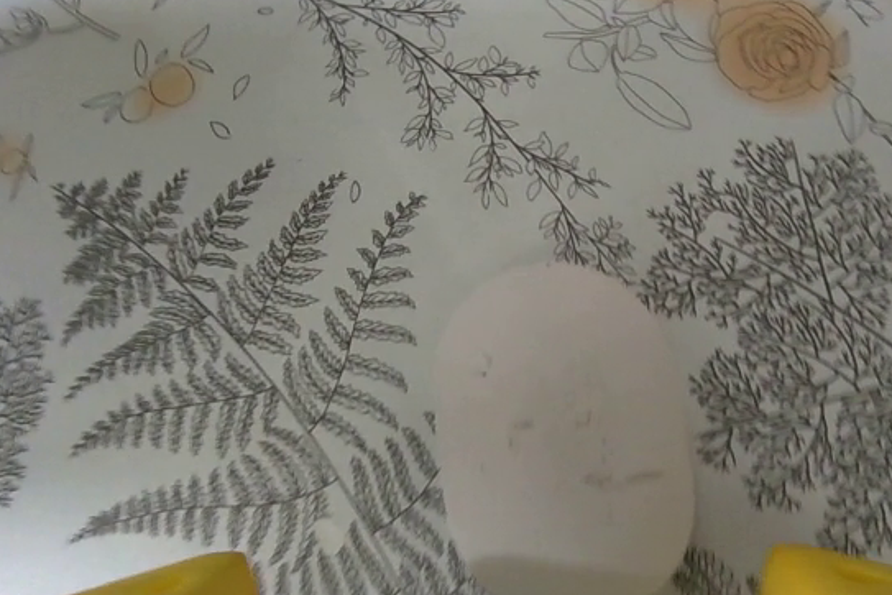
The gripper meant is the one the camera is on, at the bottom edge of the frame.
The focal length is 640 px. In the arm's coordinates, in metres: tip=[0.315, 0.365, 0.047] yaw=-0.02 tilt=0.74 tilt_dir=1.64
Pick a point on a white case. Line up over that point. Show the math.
White case: at (562, 436)
Spot straight below the gripper: (519, 570)
Offset right in the picture ≈ 0.008 m
Offset up in the picture ≈ 0.025 m
Picture right, in the arm's axes = (cos(yaw), sin(yaw)) = (cos(-0.02), sin(-0.02)) = (1.000, -0.020)
Picture up, in the arm's axes = (-sin(yaw), cos(yaw)) = (0.020, 1.000)
Move = offset right × picture right + offset up × picture up = 0.008 × (1.000, -0.020) + 0.025 × (0.020, 1.000) = (0.009, 0.025) m
Target = tip + move = (0.315, 0.365) + (0.009, 0.025) = (0.324, 0.390) m
Length of the move = √(0.009² + 0.025²) = 0.027 m
Lined up before moving (within 0.02 m)? 0.027 ≥ 0.02, so no
